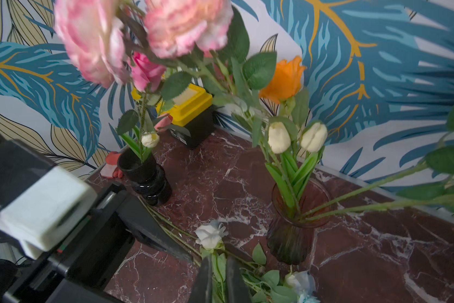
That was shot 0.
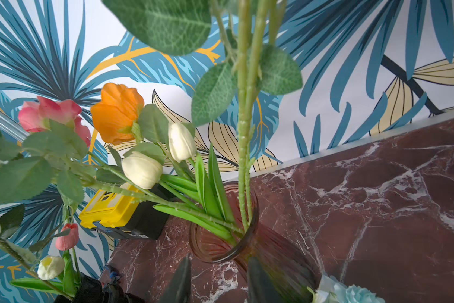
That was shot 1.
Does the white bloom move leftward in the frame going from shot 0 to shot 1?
yes

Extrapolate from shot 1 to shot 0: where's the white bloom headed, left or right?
right

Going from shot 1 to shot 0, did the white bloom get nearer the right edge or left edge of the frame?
right edge

